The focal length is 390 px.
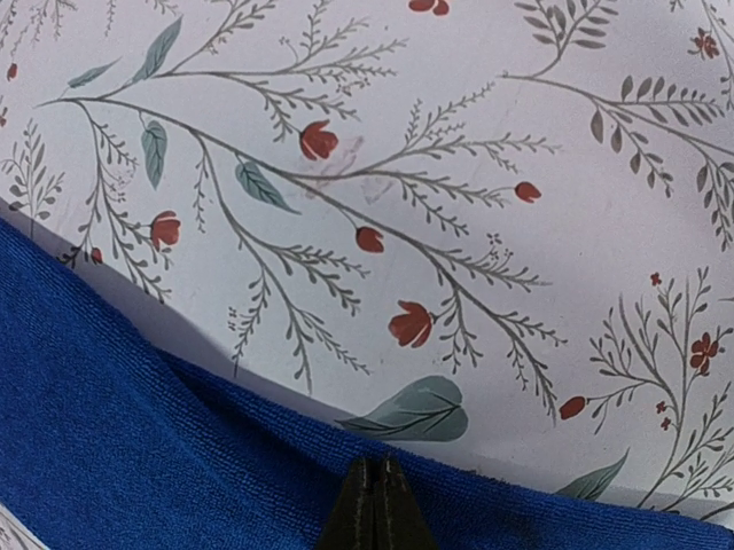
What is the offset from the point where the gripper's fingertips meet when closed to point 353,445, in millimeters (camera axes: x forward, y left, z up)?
(2, 5, 7)

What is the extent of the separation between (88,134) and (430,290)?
13.0 centimetres

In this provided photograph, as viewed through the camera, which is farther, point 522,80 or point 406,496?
point 522,80

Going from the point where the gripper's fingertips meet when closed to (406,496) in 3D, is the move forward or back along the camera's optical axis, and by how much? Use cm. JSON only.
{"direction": "back", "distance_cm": 2.2}

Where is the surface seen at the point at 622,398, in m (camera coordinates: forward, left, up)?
(0.093, -0.074, -0.037)

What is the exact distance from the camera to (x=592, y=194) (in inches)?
3.76

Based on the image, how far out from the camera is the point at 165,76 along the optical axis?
0.11 meters

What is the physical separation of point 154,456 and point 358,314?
7.8 centimetres

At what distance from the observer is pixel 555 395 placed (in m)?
0.10

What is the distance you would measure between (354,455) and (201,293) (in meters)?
0.06

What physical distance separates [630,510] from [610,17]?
16.0 cm

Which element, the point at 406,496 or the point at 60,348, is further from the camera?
the point at 60,348

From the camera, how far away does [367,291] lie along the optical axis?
0.330 feet

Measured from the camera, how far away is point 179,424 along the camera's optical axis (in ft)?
0.30

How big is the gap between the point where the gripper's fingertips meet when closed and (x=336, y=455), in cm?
1.1

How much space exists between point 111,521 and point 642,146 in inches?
8.67

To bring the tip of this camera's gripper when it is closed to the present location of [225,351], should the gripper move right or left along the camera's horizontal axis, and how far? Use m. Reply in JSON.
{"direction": "left", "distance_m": 0.042}

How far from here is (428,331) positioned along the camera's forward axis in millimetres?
99

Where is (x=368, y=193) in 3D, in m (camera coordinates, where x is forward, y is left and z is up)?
(0.101, 0.000, 0.021)

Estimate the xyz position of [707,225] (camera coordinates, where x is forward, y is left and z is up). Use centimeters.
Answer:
(9.1, -10.7, 1.5)

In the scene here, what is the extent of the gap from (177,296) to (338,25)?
0.312ft

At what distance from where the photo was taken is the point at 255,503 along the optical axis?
0.300 ft

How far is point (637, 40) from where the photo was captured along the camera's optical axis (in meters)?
0.09

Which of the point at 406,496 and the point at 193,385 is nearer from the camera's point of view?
the point at 406,496

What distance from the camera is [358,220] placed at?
101 mm
